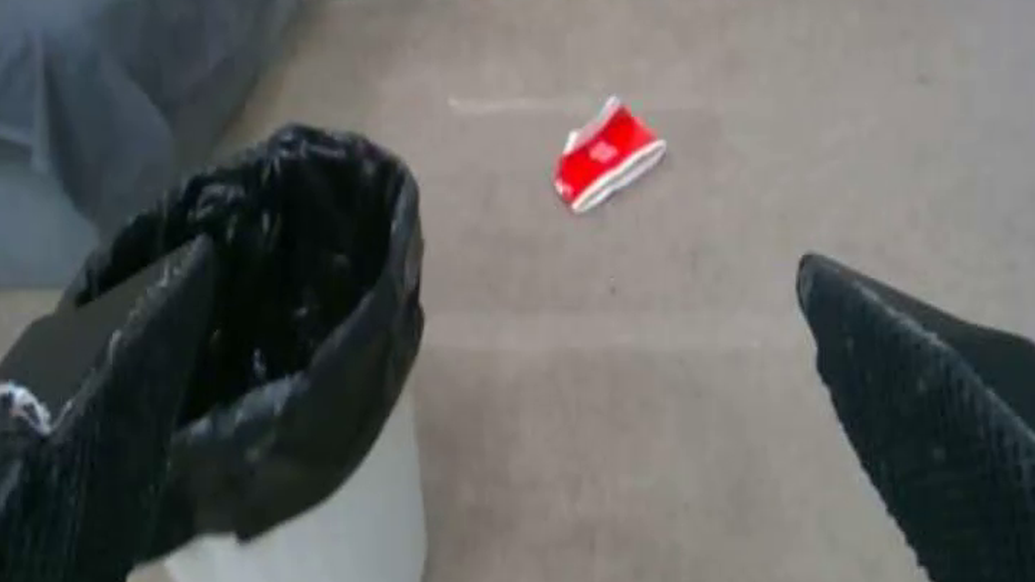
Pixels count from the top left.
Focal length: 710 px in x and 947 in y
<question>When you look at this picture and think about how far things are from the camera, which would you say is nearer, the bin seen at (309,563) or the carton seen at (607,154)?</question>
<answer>the bin</answer>
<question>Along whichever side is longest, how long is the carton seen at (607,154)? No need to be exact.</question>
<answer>15 cm</answer>
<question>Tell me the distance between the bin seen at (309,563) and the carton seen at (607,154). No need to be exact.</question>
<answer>61 cm</answer>
